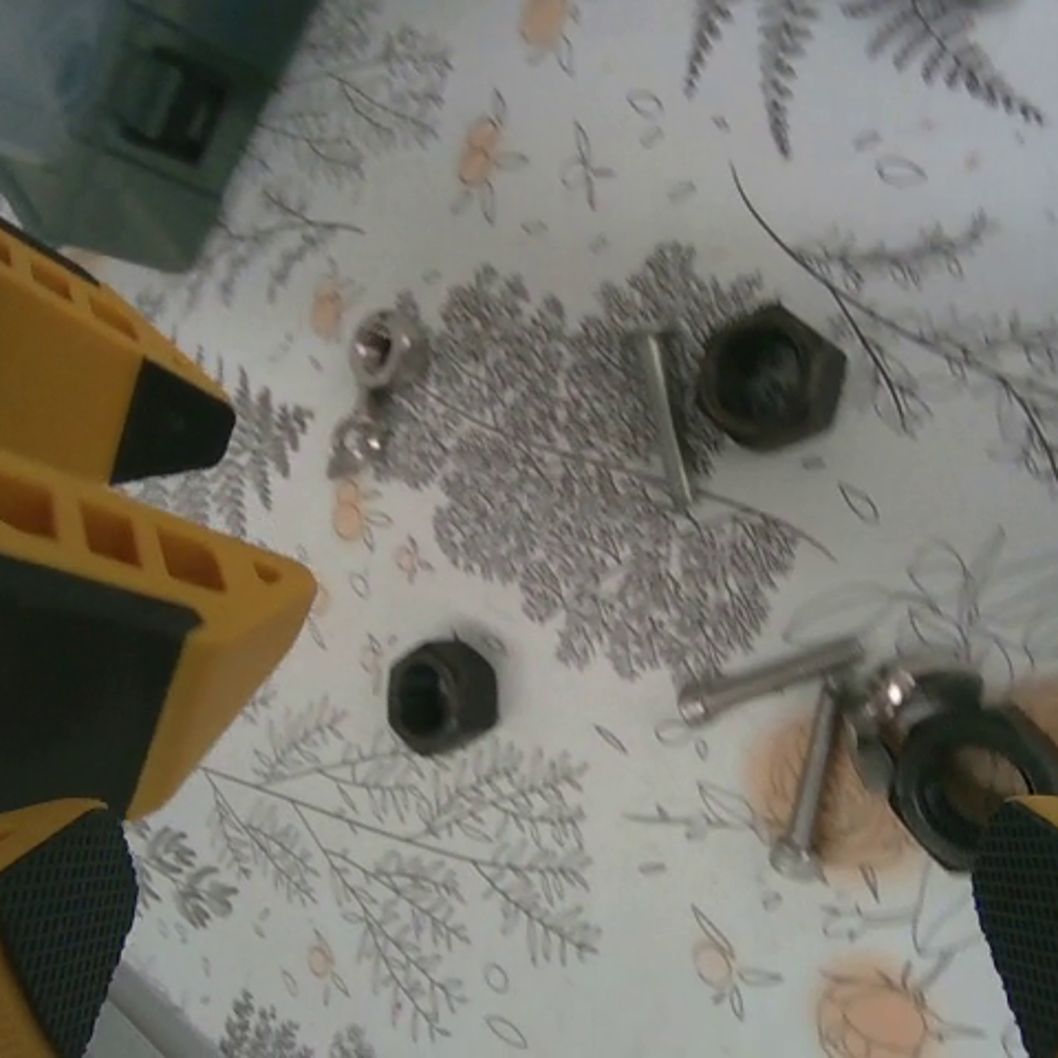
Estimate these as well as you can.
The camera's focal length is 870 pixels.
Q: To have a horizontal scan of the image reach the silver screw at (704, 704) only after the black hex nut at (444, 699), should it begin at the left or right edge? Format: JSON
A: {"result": "left"}
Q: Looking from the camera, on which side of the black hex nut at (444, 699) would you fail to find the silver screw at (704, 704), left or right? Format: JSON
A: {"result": "left"}
